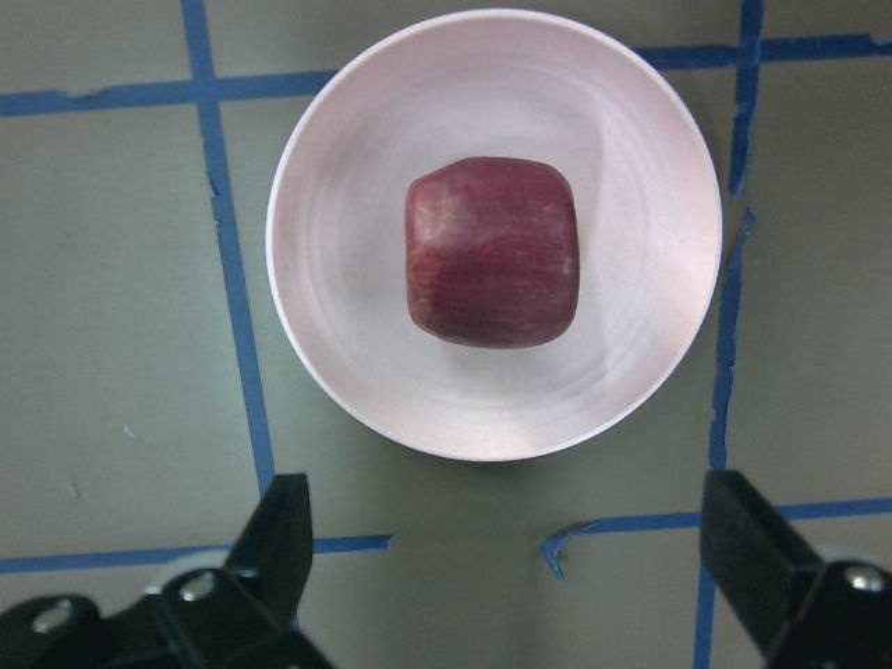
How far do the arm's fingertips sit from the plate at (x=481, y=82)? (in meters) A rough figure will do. 0.18 m
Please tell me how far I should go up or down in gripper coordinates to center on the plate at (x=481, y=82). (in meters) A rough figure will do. Up: 0.12 m
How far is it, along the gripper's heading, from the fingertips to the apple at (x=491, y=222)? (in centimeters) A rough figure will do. 8 cm
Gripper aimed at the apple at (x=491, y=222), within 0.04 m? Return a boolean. False
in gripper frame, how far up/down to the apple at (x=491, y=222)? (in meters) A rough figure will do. Up: 0.06 m
